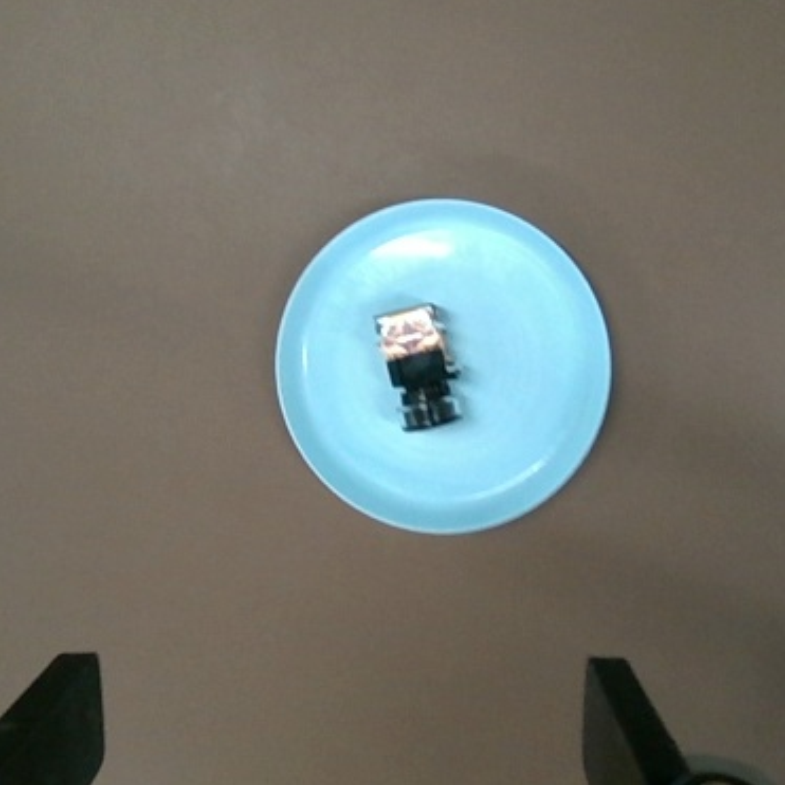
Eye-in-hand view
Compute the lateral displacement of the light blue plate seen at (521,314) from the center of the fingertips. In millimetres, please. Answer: 80 millimetres to the right
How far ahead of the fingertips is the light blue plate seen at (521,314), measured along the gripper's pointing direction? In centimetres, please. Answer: about 29.9 centimetres
